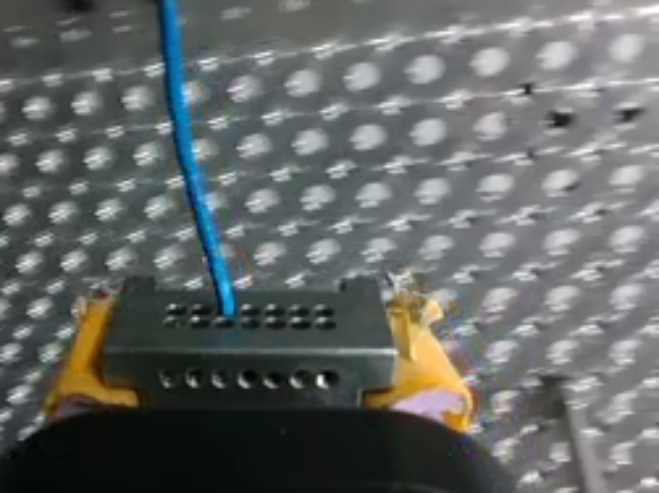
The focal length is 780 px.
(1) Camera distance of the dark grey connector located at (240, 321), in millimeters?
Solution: 122
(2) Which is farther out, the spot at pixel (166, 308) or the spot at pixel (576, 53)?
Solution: spot at pixel (576, 53)
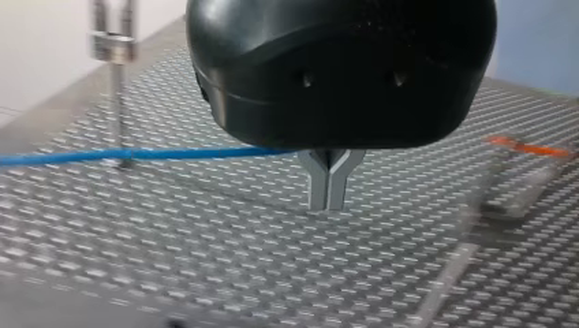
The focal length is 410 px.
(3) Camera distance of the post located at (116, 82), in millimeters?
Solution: 349
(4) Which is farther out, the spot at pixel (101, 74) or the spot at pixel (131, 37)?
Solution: spot at pixel (101, 74)
